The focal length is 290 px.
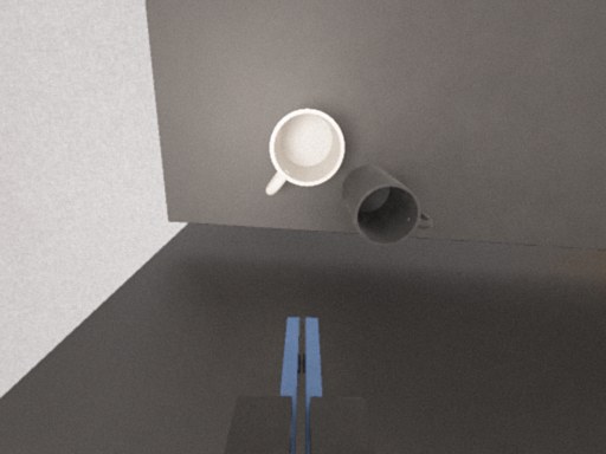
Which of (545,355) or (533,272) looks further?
(533,272)

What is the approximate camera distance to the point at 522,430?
0.213 metres

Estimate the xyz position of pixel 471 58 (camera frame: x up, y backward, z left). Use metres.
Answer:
(0.205, -0.357, -0.205)

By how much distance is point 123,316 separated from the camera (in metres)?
0.297

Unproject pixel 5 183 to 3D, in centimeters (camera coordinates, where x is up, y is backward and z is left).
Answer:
(16.6, -113.1, 114.6)

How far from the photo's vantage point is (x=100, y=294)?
1.311m

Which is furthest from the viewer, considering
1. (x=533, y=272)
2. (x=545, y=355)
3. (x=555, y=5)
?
(x=533, y=272)

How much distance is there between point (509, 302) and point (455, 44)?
1.061 feet

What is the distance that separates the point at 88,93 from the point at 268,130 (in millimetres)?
993

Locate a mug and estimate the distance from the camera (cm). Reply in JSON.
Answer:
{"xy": [305, 149], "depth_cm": 39.3}

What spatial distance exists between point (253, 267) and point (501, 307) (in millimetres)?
315

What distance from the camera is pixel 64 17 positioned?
0.934 metres

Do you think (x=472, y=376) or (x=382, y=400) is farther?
(x=472, y=376)

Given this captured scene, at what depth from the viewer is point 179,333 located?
28.0cm

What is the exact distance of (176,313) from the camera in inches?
12.05

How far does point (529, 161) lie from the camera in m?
0.401

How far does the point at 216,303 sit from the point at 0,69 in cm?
129.1

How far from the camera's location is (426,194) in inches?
16.48
